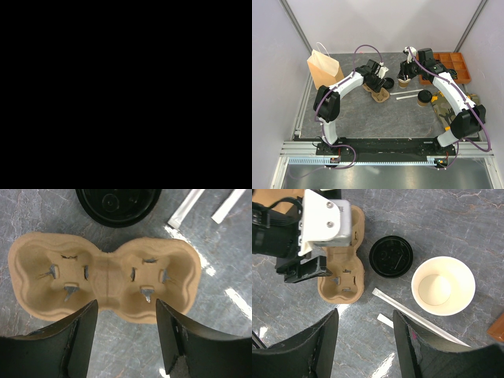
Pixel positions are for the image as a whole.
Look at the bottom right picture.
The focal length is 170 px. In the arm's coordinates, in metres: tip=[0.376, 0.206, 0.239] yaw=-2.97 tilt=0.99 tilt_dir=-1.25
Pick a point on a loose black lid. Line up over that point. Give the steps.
Loose black lid: at (391, 256)
Where the gripper would land: (389, 310)
Gap right in the image: about 0.008 m
Gap up in the image: about 0.116 m
Image right, in the arm's axes = (cos(yaw), sin(yaw)) = (cos(-2.97), sin(-2.97)) = (-0.985, -0.171)
Image up, in the arm's axes = (-sin(yaw), cos(yaw)) = (0.171, -0.985)
Move = gap right * image right + gap up * image up = 0.008 * (-0.985, -0.171) + 0.116 * (0.171, -0.985) = (0.012, -0.116) m
Target = tip + move = (0.376, 0.206) + (0.012, -0.116) = (0.388, 0.090) m
Length of the move = sqrt(0.012^2 + (-0.116)^2) = 0.117 m
Already lined up (within 0.02 m)? 0.117 >= 0.02, so no
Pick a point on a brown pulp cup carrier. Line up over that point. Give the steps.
Brown pulp cup carrier: at (341, 279)
Where the gripper would land: (389, 310)
Gap right in the image: about -0.113 m
Gap up in the image: about 0.074 m
Image right, in the arm's axes = (cos(yaw), sin(yaw)) = (cos(-2.97), sin(-2.97)) = (-0.985, -0.171)
Image up, in the arm's axes = (-sin(yaw), cos(yaw)) = (0.171, -0.985)
Move = gap right * image right + gap up * image up = -0.113 * (-0.985, -0.171) + 0.074 * (0.171, -0.985) = (0.124, -0.054) m
Target = tip + move = (0.376, 0.206) + (0.124, -0.054) = (0.500, 0.152) m
Length of the move = sqrt(0.124^2 + (-0.054)^2) = 0.135 m
Already lined up (within 0.02 m)? 0.135 >= 0.02, so no
